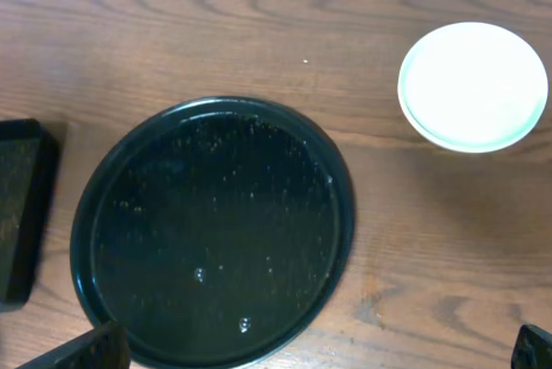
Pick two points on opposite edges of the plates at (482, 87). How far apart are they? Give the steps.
True size ≈ 18.5 cm
Edge pixels: (397, 87), (547, 87)
Size in the image = 547 - 397 = 150 px
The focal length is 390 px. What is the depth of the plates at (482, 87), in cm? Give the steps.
Depth = focal length × true size / size in the image = 390 × 18.5 / 150 = 48.1 cm
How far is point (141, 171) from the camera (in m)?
0.541
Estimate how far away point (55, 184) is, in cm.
55.4
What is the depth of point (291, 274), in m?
0.473
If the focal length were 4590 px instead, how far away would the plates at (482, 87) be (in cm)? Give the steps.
Depth = focal length × true size / size in the image = 4590 × 18.5 / 150 = 566.1 cm
